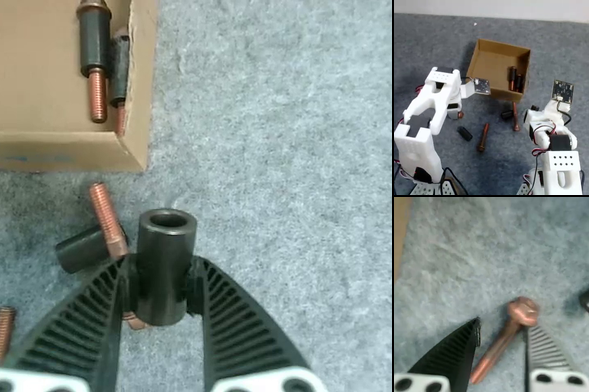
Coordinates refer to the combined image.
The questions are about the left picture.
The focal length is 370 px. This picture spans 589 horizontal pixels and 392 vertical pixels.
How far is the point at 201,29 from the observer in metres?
0.22

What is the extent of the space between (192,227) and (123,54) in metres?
0.13

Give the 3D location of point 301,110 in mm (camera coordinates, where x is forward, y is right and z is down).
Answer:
(203, 57, -47)

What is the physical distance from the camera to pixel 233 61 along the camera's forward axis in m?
0.21

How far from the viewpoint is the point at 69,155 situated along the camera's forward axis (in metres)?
0.18

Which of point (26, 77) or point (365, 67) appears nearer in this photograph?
point (365, 67)

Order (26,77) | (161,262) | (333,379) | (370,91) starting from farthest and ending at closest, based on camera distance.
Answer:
(26,77) > (370,91) > (333,379) > (161,262)

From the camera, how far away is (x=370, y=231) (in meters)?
0.19

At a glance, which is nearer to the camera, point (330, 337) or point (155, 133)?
point (330, 337)

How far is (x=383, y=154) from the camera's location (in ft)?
0.63

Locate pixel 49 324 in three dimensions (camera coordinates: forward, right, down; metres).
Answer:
(0.088, -0.035, 0.031)

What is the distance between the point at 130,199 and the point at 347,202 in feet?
0.38

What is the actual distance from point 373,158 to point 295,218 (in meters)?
0.05

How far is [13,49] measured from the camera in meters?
0.23

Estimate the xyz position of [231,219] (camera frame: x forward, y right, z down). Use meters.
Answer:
(0.196, 0.019, 0.012)

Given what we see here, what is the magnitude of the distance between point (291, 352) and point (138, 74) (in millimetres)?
141

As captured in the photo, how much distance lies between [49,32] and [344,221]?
210 millimetres

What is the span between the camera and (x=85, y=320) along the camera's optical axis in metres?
0.09

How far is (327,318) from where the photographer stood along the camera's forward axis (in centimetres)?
18.0

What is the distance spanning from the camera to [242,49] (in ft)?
0.70

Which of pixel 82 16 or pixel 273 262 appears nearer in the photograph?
pixel 273 262

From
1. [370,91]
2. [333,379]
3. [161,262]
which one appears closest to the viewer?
[161,262]
